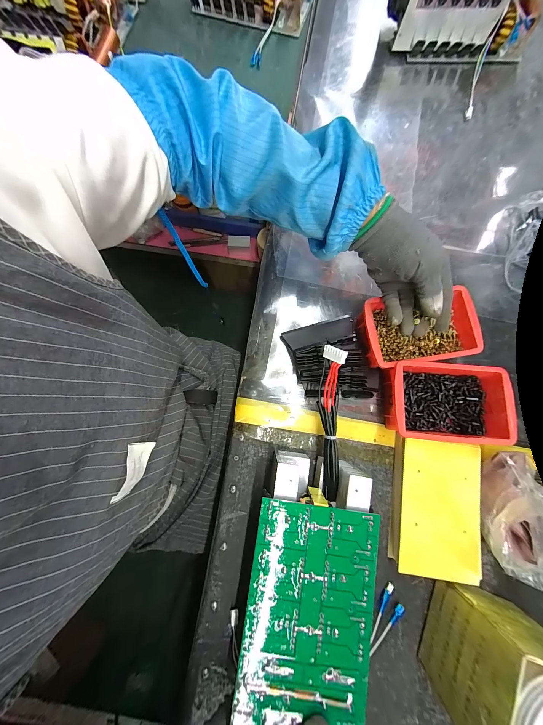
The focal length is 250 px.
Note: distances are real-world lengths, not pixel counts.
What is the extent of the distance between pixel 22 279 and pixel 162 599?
1.252 m

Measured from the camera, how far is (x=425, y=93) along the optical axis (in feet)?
1.727

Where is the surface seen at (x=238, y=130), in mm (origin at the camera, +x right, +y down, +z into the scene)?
(-31, -219, 233)

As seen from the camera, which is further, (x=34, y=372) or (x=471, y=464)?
(x=471, y=464)

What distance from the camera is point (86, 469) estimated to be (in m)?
0.197

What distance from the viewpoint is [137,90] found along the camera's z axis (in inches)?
7.90

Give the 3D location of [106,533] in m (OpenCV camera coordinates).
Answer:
(-0.143, 0.147, 0.213)

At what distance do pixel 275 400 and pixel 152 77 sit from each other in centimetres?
34.0

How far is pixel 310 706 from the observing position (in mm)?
228

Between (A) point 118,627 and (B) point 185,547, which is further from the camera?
(A) point 118,627

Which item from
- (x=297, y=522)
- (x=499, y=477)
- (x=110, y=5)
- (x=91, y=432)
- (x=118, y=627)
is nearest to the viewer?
(x=91, y=432)

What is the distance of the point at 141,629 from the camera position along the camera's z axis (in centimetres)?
89.0

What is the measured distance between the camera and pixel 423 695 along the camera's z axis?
0.301 m

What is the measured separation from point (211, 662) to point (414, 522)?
30.2 cm

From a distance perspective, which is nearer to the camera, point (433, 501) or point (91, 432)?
point (91, 432)

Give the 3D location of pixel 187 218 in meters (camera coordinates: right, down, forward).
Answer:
(-0.276, -0.473, 0.812)

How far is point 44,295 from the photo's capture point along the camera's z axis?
0.165 metres

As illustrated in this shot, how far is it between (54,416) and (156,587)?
3.804 feet

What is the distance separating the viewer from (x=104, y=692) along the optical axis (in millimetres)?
792

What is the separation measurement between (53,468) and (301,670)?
0.947ft

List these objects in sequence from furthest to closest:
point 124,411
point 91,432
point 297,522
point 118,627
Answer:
point 118,627, point 297,522, point 124,411, point 91,432

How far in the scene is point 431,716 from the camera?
298 millimetres

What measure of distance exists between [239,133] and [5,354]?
264mm
